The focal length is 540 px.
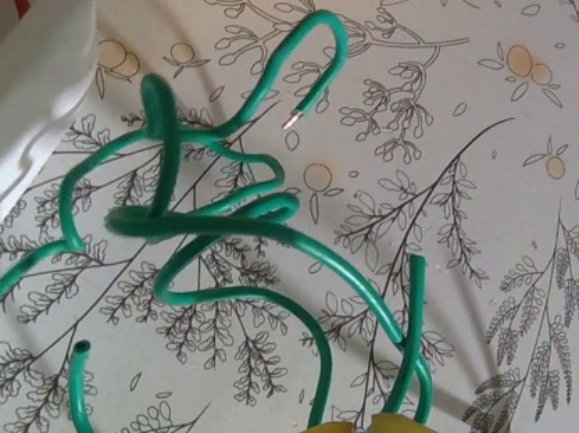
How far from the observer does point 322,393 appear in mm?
151

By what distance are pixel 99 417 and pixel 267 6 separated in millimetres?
131

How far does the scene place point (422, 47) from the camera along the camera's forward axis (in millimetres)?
188

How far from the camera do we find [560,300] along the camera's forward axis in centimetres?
17.4

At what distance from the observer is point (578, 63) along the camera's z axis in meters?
0.202

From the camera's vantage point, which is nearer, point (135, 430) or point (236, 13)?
point (135, 430)

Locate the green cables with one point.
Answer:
(231, 213)

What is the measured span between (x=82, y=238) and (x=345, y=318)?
7.5cm

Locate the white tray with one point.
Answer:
(2, 97)

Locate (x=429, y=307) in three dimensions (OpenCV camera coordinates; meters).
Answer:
(0.044, 0.028, 0.164)

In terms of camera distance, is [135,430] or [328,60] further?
[328,60]

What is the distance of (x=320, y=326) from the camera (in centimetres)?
15.6

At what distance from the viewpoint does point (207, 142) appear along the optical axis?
0.163 m

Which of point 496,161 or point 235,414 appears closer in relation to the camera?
point 235,414

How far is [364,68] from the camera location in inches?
7.13

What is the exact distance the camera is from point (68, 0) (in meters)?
0.106

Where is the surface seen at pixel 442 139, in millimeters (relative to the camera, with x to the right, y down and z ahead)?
(52, -26, 180)

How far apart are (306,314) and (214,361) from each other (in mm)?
29

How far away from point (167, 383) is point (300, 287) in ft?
0.146
